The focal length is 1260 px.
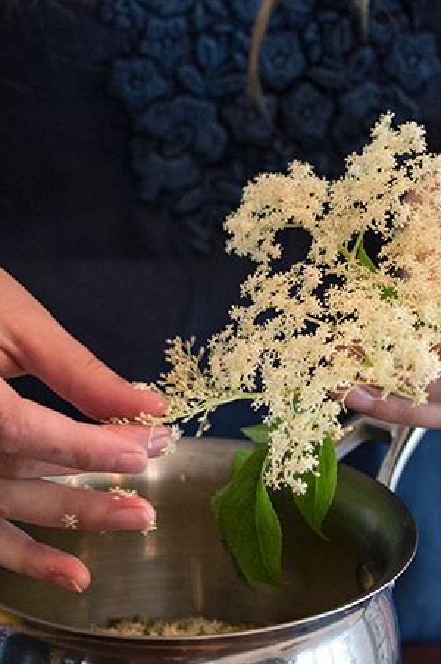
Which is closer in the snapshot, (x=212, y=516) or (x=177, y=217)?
(x=212, y=516)

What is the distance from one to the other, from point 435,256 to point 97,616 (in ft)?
0.97

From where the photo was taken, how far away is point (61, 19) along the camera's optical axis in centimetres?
90

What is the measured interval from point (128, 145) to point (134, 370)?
6.5 inches

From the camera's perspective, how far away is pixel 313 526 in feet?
2.08

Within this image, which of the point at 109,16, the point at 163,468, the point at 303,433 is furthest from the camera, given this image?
the point at 109,16

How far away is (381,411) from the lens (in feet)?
1.98

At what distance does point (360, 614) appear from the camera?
59cm

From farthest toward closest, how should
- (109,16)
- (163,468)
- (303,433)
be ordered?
(109,16) > (163,468) > (303,433)

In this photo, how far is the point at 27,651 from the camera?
0.57 m

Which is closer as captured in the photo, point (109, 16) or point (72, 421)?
point (72, 421)

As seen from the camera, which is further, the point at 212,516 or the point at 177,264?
the point at 177,264

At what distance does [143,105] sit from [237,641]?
1.56ft

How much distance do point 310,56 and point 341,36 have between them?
0.08 feet

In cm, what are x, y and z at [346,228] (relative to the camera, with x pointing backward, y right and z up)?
(-61, 6, 5)

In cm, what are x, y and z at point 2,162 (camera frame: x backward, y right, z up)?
(-94, -16, 13)

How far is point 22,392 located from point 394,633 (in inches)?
15.1

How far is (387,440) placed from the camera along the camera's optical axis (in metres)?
0.71

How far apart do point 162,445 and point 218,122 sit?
1.33 ft

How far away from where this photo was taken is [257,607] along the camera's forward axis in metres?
0.72

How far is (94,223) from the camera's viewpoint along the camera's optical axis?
936mm

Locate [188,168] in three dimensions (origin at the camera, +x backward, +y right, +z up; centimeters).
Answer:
(-92, -2, 12)

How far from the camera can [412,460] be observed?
92cm
